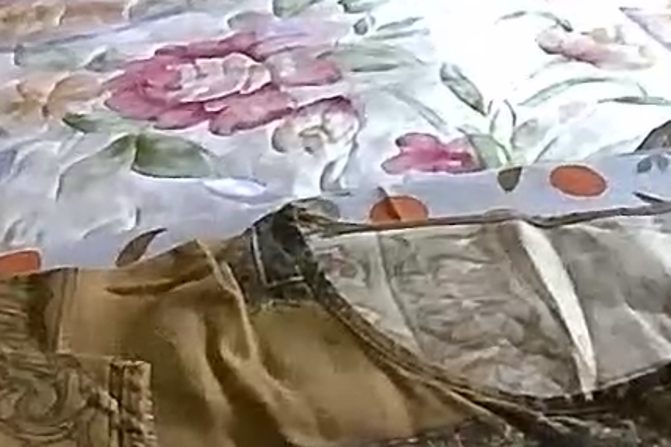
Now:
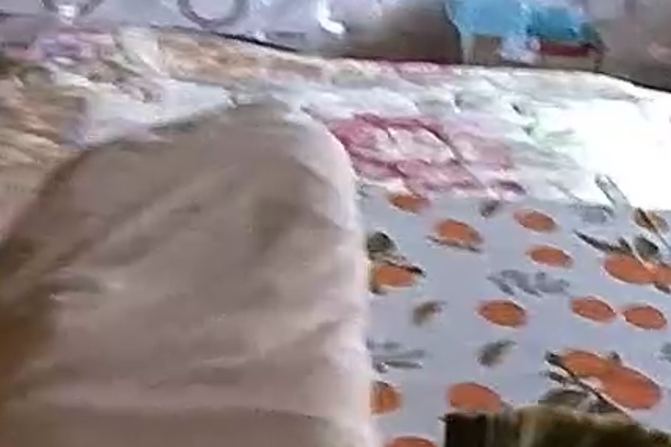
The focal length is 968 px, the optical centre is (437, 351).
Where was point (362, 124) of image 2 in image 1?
[165, 61]
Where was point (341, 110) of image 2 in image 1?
[144, 48]
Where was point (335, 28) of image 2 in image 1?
out of view
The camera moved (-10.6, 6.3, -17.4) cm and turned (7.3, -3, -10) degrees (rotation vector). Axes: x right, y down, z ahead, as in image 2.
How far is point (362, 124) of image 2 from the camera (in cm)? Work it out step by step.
Same point in image 1: (165, 61)
Lens distortion: too large to triangulate
Estimated depth: about 126.4 cm
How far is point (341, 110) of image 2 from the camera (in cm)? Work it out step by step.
Same point in image 1: (144, 48)
Lens distortion: too large to triangulate
Estimated depth: about 130.1 cm
